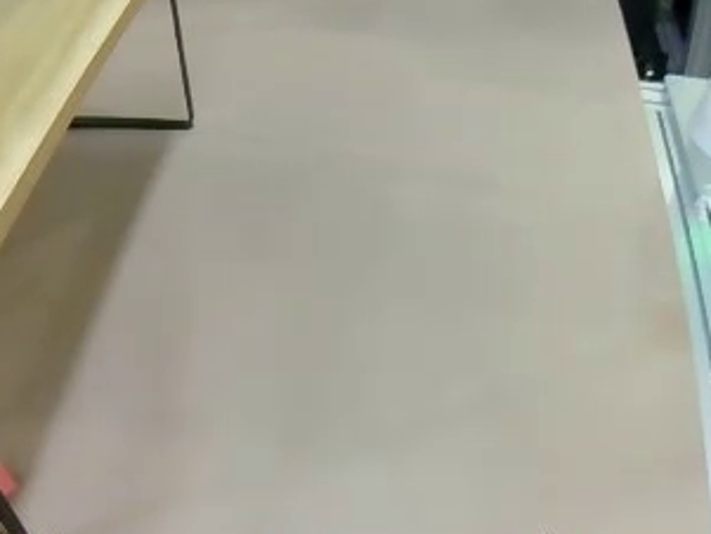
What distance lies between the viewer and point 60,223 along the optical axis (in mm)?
635

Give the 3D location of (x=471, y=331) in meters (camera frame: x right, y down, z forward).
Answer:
(0.075, 0.042, 0.553)

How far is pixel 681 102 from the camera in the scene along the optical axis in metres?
0.99

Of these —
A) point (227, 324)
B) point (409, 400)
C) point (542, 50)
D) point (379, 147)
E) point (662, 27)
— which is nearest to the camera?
point (409, 400)

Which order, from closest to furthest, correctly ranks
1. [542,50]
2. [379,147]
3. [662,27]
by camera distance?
1. [379,147]
2. [542,50]
3. [662,27]

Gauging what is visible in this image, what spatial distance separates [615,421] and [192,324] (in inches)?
10.94

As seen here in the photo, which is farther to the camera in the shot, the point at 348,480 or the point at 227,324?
the point at 227,324

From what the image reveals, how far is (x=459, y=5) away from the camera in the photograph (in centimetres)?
87.4

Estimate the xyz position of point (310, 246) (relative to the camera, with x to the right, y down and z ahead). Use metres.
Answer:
(-0.032, -0.014, 0.612)

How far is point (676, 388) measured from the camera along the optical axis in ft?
1.71

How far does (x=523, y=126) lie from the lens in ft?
2.35

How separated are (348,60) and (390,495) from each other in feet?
1.50

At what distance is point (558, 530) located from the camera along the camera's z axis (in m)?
0.45

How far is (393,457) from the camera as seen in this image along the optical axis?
48.5cm

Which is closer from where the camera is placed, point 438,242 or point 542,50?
point 438,242

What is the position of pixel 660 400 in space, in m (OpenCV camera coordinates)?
(0.193, 0.082, 0.514)

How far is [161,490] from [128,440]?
0.138 feet

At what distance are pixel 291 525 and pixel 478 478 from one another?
10.9cm

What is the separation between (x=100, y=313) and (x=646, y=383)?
0.36 metres

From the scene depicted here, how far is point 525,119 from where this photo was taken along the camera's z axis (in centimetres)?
72.4

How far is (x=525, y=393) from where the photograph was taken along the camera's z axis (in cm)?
51.9

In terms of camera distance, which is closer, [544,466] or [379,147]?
[544,466]

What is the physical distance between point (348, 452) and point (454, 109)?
0.36 meters
